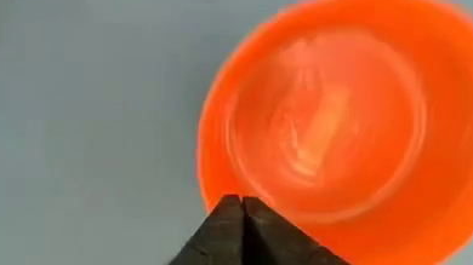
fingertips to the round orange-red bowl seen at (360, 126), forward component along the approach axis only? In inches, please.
2.7
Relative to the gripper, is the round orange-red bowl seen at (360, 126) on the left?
no
